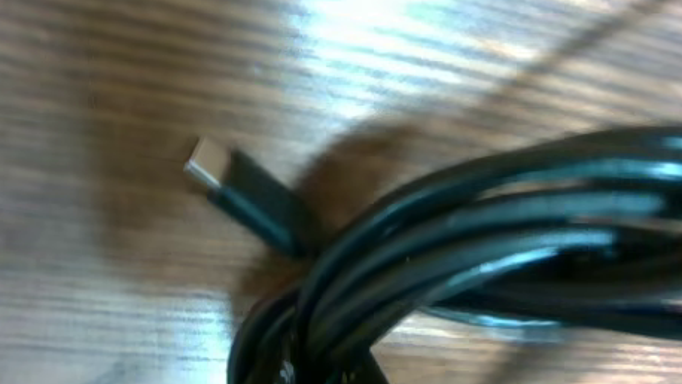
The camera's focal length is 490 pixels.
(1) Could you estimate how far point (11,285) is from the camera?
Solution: 9.3cm
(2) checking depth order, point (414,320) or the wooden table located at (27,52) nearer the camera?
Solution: The wooden table located at (27,52)
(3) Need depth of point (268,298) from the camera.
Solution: 10.3cm
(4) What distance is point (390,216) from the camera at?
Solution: 9.8cm
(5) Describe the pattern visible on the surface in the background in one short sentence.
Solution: It has a streaky, wood-like grain of lighter and darker brown lines.
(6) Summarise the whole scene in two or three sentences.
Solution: A bundle of glossy black cable lies on or just above a brown, wood-like surface, with a metal-tipped plug sticking out to the left. Bright reflections and soft shadows fall across the surface, and the image is rather blurry.
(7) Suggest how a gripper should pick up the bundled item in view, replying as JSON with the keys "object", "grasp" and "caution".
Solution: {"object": "coiled black cable", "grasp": "close gently around several strands of the bundle together", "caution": "avoid squeezing or bending the metal-tipped plug"}
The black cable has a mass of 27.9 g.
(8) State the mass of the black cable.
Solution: The black cable has a mass of 27.9 g.
